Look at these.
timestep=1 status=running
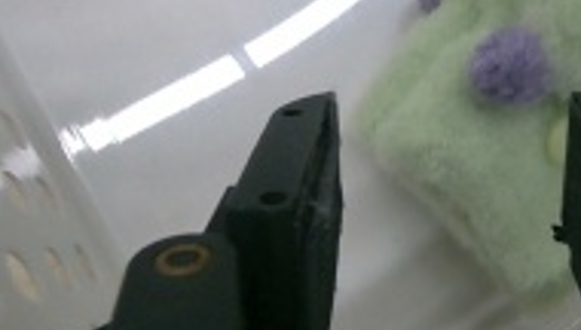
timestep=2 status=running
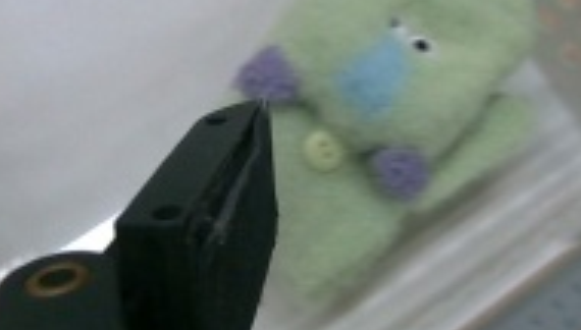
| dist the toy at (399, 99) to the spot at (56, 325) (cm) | 13 |
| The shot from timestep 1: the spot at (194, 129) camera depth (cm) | 17 |
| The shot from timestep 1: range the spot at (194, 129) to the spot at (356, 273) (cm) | 5 |
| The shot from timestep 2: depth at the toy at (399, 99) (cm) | 18 |
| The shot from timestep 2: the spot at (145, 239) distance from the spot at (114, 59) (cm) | 17 |
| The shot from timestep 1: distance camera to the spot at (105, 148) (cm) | 17 |
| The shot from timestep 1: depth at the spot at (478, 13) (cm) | 14 |
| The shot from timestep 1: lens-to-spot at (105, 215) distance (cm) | 16 |
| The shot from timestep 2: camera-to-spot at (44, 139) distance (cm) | 22 |
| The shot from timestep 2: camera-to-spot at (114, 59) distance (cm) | 23 |
